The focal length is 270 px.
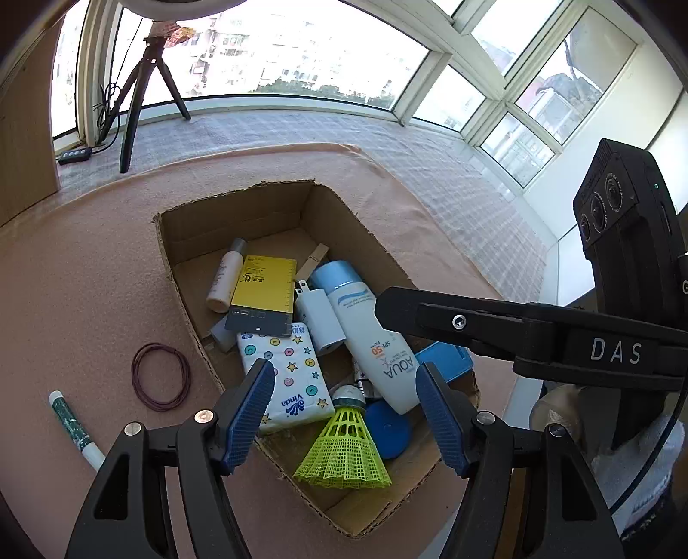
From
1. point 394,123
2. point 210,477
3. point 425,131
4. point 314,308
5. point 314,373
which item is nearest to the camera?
point 210,477

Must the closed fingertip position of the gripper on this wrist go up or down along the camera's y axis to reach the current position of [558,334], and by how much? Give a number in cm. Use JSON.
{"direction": "up", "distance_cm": 2.4}

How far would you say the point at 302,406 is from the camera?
0.161m

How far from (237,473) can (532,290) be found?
648 mm

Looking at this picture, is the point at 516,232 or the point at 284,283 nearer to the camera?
the point at 284,283

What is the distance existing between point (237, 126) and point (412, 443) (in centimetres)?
53.7

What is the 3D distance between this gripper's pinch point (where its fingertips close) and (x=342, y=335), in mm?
72

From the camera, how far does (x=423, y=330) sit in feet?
0.330

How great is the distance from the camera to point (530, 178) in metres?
1.119

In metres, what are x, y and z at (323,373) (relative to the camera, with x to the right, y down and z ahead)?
(-0.019, 0.067, 0.212)

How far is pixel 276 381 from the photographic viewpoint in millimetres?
165

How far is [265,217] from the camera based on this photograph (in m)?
0.247

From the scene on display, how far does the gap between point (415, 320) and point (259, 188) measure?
0.185 m

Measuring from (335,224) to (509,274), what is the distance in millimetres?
423

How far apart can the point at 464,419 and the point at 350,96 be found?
82.0 centimetres

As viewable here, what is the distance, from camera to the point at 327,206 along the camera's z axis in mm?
259

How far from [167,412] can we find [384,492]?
0.164m

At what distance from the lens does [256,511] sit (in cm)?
13.4

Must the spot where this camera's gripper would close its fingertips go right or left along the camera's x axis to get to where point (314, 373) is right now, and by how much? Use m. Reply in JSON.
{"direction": "left", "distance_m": 0.021}

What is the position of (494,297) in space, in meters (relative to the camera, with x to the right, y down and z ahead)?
(0.253, 0.007, 0.401)

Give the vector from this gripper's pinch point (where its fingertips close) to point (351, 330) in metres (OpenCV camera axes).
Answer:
(0.005, -0.006, 0.076)

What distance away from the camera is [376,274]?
248mm

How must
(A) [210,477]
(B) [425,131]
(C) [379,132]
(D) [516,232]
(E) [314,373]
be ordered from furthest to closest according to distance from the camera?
(B) [425,131] > (D) [516,232] > (C) [379,132] > (E) [314,373] > (A) [210,477]

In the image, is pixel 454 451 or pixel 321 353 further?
pixel 321 353

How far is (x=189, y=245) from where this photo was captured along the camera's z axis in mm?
203

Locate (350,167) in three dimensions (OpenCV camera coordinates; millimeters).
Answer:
(8, -222, 428)

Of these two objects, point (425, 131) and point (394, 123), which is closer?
point (394, 123)
